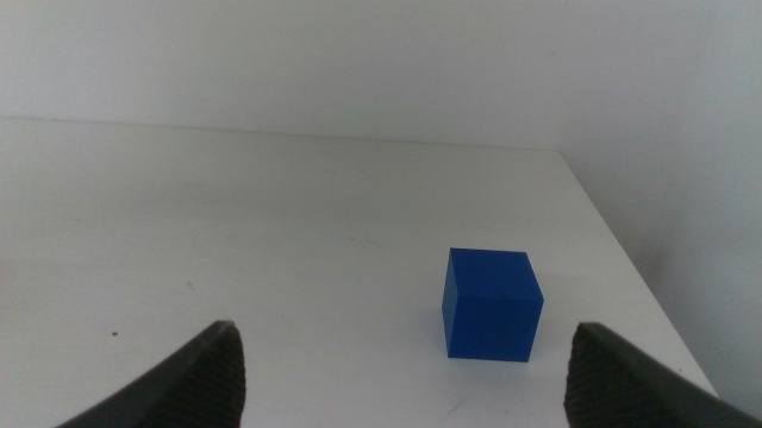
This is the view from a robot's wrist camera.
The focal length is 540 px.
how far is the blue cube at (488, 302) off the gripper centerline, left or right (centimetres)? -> 5.6 centimetres to the right
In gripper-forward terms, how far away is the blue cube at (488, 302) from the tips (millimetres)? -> 178 millimetres
